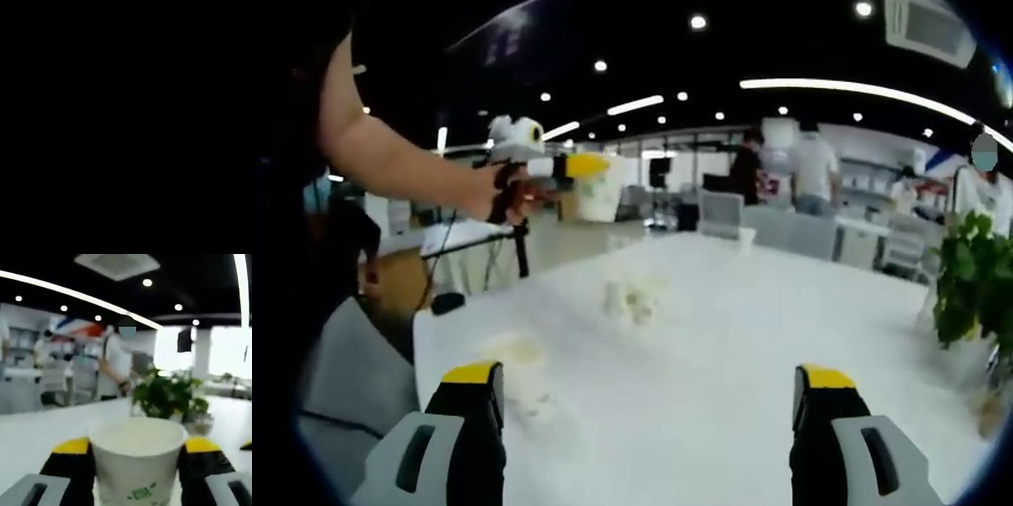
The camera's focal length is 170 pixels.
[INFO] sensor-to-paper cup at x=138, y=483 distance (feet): 0.3
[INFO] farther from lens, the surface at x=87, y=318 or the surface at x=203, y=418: surface at x=87, y=318
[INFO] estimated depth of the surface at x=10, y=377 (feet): 7.0
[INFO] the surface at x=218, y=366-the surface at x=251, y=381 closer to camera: surface at x=251, y=381
